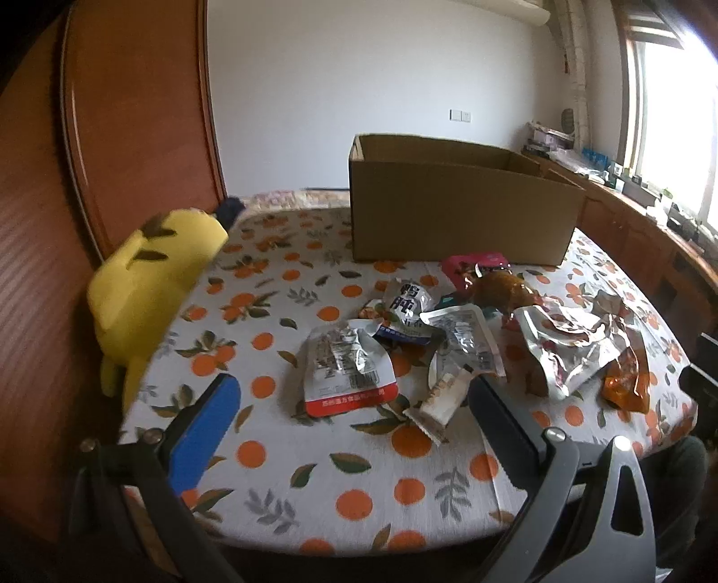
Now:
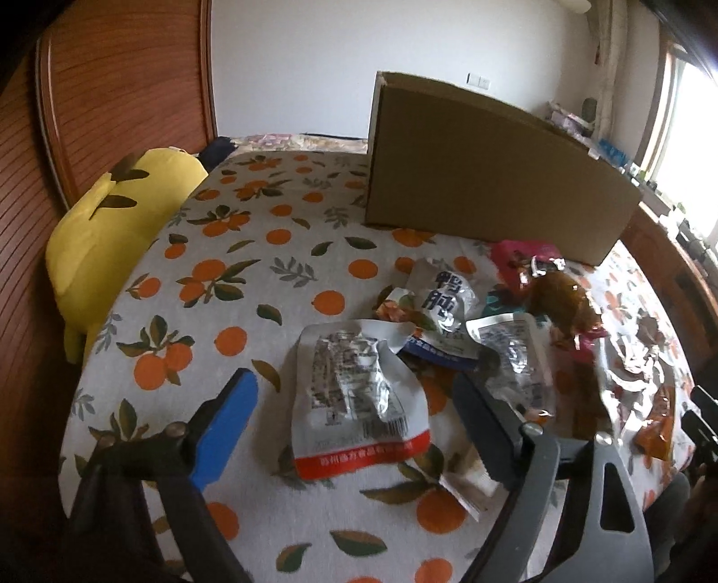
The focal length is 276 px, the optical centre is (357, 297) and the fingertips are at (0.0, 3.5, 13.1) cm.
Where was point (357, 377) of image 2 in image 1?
[344, 348]
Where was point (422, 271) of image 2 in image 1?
[393, 288]
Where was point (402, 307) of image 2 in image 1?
[377, 310]
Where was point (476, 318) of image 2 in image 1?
[429, 311]
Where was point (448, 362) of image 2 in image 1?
[409, 340]
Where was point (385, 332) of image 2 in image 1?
[364, 325]
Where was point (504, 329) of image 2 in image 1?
[452, 316]
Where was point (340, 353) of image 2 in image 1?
[334, 337]
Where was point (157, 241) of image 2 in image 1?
[199, 283]
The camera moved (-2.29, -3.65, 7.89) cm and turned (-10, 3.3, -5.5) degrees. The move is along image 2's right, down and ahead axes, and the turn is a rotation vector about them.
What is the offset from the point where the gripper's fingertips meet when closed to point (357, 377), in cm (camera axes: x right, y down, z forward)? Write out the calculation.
Same point in image 1: (344, 348)
Lens distortion: small
Without the rotation = (344, 348) rotated by (10, -3.3, 5.5) degrees = (326, 297)
Disparity in y = 297 - 377 = -80 px
Pixels from centre = 297 - 297 = 0 px
Depth = (focal length · move down - pixels from centre · move ahead) / disparity = (276 · (-3.65) - 0 · 7.89) / (-80) = (-1007.4 - 0) / (-80) = -1007.4 / (-80) = 12.6 cm
Right of the camera = (x - centre x) · depth / focal length = (357 - 357) · 12.6 / 276 = 0.0 cm
Down from the camera = (y - centre y) · depth / focal length = (377 - 297) · 12.6 / 276 = 3.7 cm
Offset = (right, down, depth) - fingertips = (0.0, 3.7, 12.6) - (0.0, 3.5, 13.1) = (0.0, 0.2, -0.5) cm
Between the fingers? yes
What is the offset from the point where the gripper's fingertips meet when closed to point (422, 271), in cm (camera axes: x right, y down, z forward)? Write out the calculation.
Same point in image 1: (393, 288)
Lens distortion: small
Without the rotation = (393, 288) rotated by (10, -3.3, 5.5) degrees = (381, 242)
Disparity in x = 381 - 422 = -41 px
Pixels from centre = 381 - 357 = 24 px
Depth = (focal length · move right - pixels from centre · move ahead) / disparity = (276 · (-2.29) - 24 · 7.89) / (-41) = (-632.04 - 189.36) / (-41) = -821.4 / (-41) = 20.0 cm
Right of the camera = (x - centre x) · depth / focal length = (422 - 357) · 20.0 / 276 = 4.7 cm
Down from the camera = (y - centre y) · depth / focal length = (271 - 297) · 20.0 / 276 = -1.9 cm
Offset = (right, down, depth) - fingertips = (4.7, -1.9, 20.0) - (0.0, 3.5, 13.1) = (4.7, -5.4, 6.9) cm
Between the fingers? no
